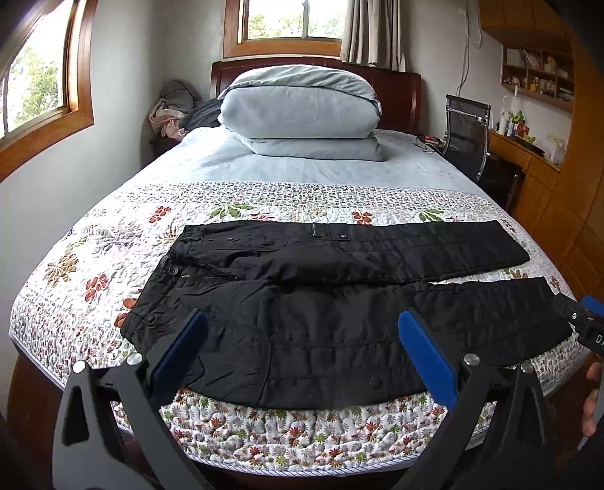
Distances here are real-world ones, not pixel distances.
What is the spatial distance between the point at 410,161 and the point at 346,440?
1.174 m

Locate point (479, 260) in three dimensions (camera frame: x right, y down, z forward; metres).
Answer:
(0.401, 0.027, 0.414)

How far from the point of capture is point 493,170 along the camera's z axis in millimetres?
1163

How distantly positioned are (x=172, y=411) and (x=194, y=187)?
670 millimetres

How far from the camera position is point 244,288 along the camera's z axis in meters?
0.309

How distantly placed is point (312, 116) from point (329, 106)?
85 mm

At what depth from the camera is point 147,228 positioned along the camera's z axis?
49.3 cm

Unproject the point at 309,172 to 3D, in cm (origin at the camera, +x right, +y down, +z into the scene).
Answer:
(2.8, -28.0, 82.6)

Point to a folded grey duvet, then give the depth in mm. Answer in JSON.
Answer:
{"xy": [302, 113], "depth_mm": 861}

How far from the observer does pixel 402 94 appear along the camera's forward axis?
162.2 cm

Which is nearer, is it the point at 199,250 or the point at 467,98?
the point at 199,250

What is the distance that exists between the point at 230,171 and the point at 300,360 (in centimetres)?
75.3

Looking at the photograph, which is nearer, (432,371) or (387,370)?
(432,371)

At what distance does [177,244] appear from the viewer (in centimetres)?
42.1

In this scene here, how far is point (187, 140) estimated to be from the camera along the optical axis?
106.7 cm

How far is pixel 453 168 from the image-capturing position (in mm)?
1037

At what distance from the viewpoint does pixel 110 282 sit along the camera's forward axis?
32.9 cm

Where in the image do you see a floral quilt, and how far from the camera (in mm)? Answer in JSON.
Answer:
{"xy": [264, 207], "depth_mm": 598}

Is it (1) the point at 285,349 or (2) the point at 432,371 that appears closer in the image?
(2) the point at 432,371
